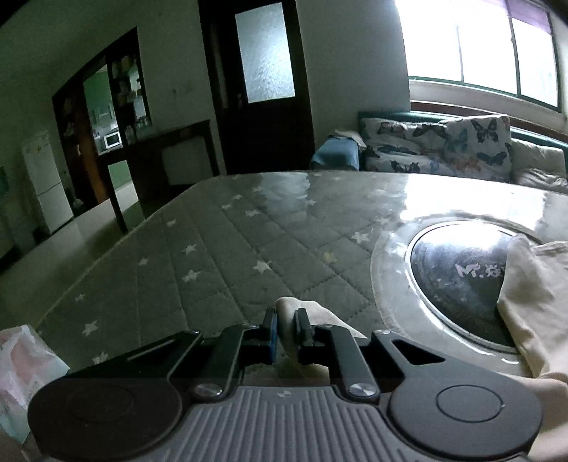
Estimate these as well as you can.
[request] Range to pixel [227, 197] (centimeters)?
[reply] I'd say 51.7 cm.
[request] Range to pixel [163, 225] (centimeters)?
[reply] I'd say 44.3 cm.
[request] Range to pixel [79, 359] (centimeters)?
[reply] I'd say 19.5 cm.
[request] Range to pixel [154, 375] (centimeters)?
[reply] I'd say 6.3 cm.
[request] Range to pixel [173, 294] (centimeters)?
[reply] I'd say 27.6 cm.
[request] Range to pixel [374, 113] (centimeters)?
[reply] I'd say 168.9 cm.
